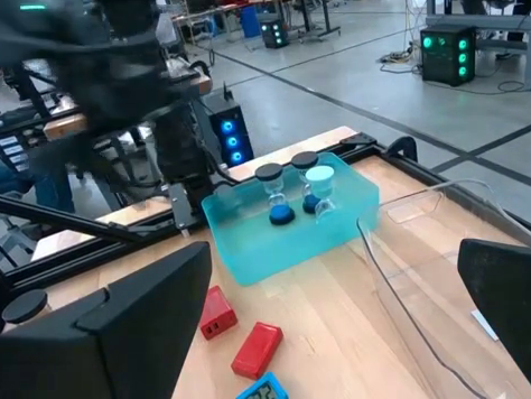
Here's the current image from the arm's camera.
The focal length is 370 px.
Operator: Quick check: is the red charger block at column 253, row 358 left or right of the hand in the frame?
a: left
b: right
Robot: a: left
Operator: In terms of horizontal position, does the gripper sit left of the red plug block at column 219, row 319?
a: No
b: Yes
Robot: a: No
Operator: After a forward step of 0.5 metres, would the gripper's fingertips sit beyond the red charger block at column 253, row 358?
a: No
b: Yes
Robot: b: Yes
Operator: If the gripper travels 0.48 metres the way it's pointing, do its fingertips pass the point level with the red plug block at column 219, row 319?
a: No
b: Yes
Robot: b: Yes
